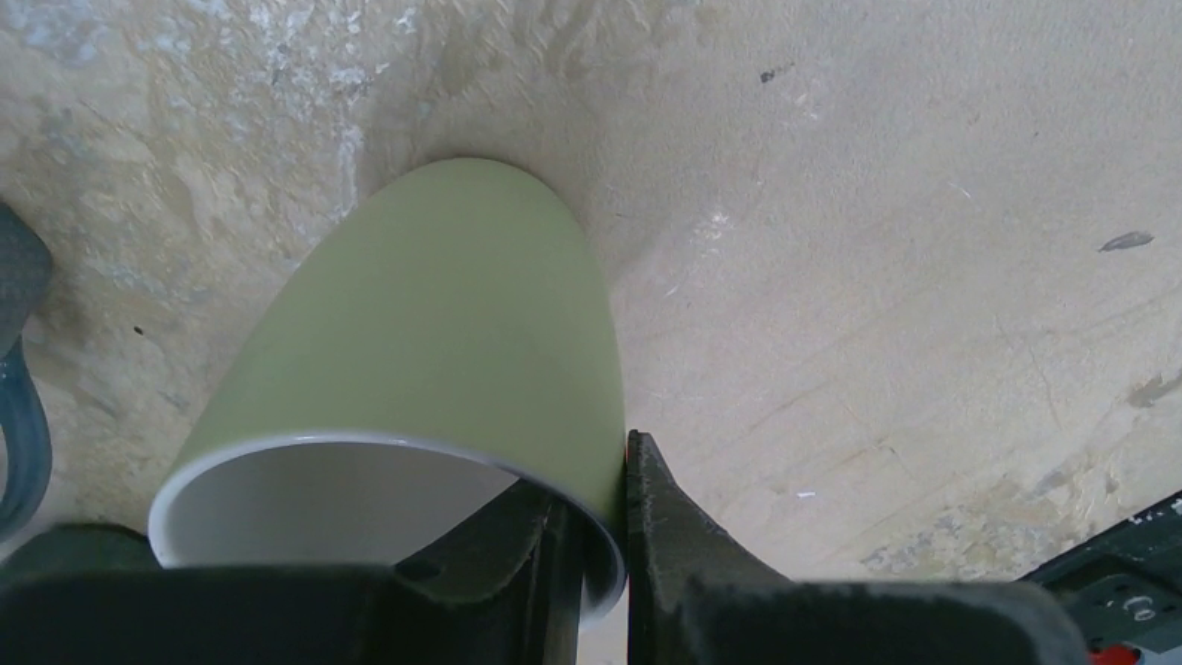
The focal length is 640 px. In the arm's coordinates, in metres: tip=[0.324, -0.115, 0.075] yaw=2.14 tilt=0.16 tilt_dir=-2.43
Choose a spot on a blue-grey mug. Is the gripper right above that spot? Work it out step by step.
Blue-grey mug: pixel (24, 252)
Where the gripper would land: (619, 282)
Offset right in the picture ~ -0.168 m
Offset up in the picture ~ 0.016 m
Picture right, in the arm's axes = (cos(yaw), sin(yaw)) = (cos(2.14), sin(2.14)) = (-0.539, 0.842)
Picture up, in the arm's axes = (-sin(yaw), cos(yaw)) = (-0.842, -0.539)
Move = offset right * picture right + offset up * picture up = -0.168 * (-0.539, 0.842) + 0.016 * (-0.842, -0.539) = (0.077, -0.150) m
Target = tip + move = (0.324, -0.115) + (0.077, -0.150) = (0.401, -0.265) m
Length of the move = sqrt(0.077**2 + (-0.150)**2) = 0.169 m
Lined up (within 0.02 m)? 0.169 >= 0.02, so no
